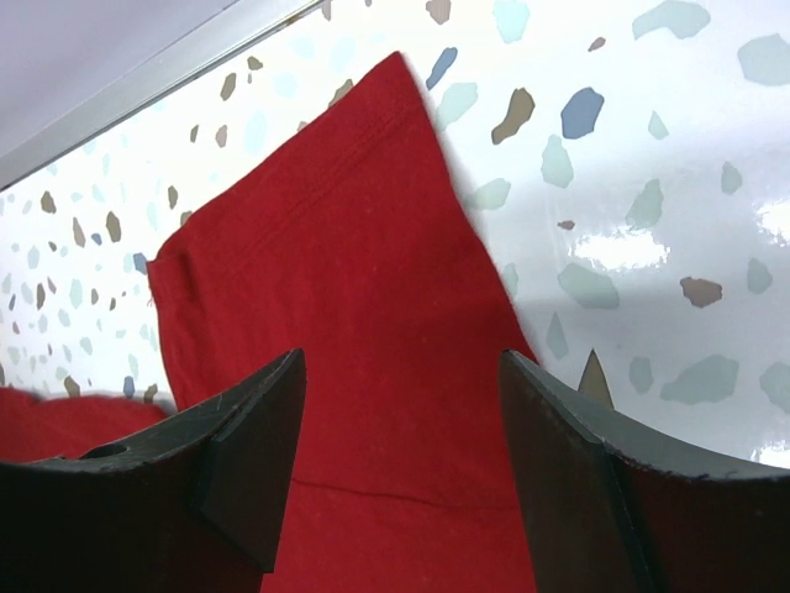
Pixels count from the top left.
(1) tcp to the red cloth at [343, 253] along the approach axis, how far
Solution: 6.5 cm
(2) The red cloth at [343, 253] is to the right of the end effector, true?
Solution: no
